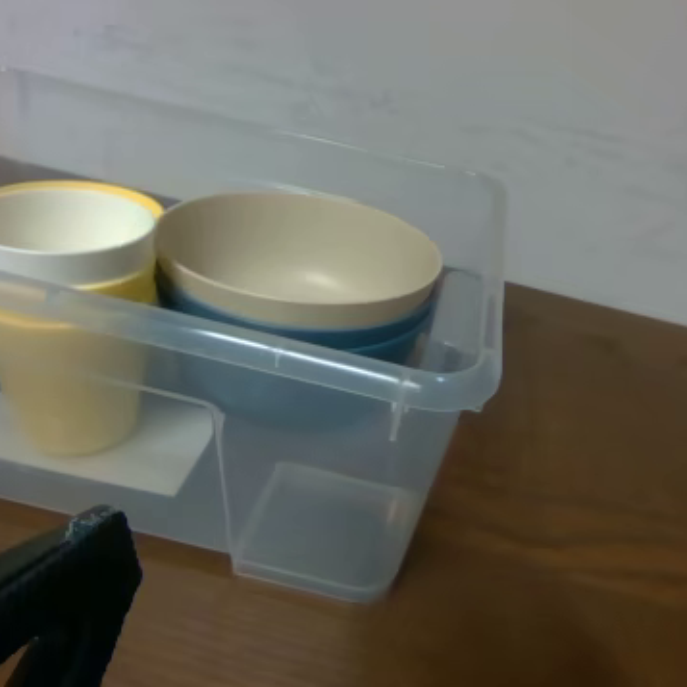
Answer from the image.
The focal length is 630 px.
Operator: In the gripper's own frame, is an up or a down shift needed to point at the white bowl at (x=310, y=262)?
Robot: down
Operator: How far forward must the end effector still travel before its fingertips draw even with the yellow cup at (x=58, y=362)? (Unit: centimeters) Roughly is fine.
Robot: around 13 centimeters
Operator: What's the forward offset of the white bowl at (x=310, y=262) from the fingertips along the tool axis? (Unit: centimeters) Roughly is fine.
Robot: around 33 centimeters
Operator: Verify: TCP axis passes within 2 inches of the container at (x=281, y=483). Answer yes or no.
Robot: no
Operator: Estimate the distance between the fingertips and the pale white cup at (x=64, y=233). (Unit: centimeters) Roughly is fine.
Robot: around 26 centimeters
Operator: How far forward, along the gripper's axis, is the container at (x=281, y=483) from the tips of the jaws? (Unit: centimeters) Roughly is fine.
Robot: around 12 centimeters
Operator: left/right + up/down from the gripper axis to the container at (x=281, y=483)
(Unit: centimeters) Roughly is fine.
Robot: left 6 centimeters and down 8 centimeters
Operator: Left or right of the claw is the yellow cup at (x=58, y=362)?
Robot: left
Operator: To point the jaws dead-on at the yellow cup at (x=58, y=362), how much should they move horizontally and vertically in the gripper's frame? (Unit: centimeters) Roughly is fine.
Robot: left 13 centimeters and down 3 centimeters
